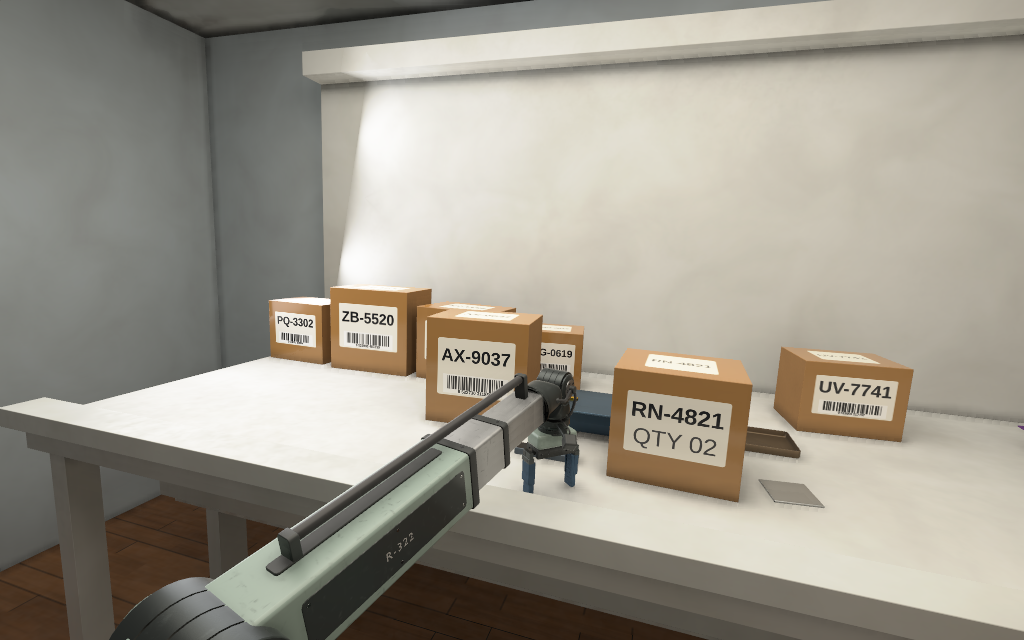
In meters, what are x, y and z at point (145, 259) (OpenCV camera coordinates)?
(-1.837, -0.303, 2.369)

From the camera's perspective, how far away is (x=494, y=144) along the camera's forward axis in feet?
6.63

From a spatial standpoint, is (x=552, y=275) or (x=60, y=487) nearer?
(x=60, y=487)

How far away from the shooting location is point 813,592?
686 millimetres

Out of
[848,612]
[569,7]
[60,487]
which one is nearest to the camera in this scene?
[848,612]

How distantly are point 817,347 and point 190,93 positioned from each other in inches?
126.96

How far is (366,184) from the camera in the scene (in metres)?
2.23

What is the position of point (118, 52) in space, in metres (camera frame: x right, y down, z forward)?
(-1.813, -1.232, 2.177)

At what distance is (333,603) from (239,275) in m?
2.67

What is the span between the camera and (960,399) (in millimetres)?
1647

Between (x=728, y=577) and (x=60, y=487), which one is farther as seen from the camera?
(x=60, y=487)

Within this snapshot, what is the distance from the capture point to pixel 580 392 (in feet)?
4.77

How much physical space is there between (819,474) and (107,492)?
2.98m

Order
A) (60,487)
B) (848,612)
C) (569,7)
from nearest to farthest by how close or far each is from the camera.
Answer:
(848,612), (60,487), (569,7)

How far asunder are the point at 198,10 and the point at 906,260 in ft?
10.69

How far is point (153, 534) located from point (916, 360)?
3269 millimetres

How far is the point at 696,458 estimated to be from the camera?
1.02 metres

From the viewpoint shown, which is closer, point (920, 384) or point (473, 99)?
point (920, 384)

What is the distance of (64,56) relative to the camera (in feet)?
6.52

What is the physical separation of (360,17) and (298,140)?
67.8 cm

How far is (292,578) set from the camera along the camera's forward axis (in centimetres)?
47.1

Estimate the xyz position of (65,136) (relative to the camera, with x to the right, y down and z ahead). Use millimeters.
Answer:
(-1902, -782, 2014)

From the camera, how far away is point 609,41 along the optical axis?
67.81 inches
